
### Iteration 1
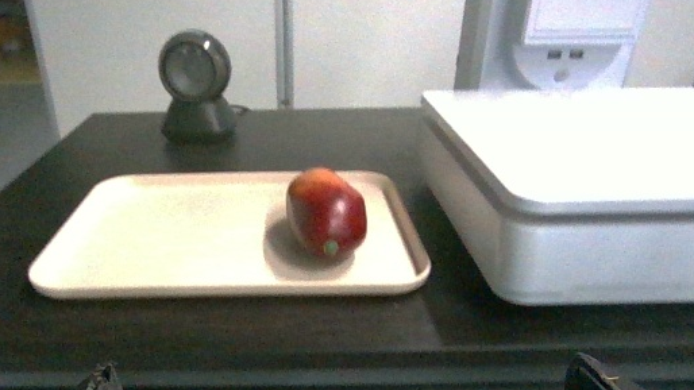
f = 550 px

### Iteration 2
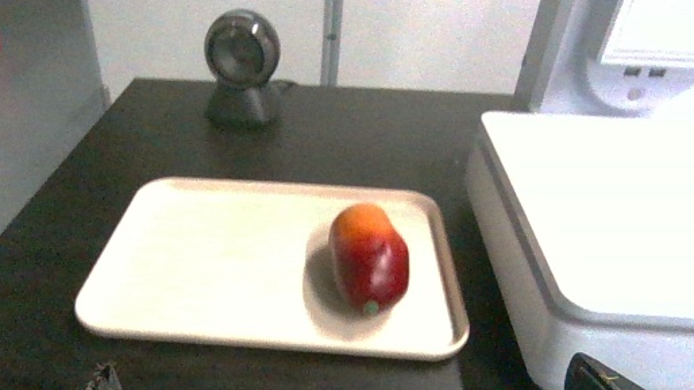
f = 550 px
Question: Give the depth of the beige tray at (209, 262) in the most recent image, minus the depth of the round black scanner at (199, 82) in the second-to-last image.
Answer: -21.9 centimeters.

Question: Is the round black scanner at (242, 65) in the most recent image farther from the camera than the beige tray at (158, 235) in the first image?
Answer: Yep.

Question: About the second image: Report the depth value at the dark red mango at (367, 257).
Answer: 40.2 centimeters.

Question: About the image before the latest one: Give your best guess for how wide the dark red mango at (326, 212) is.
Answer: 6.2 centimeters.

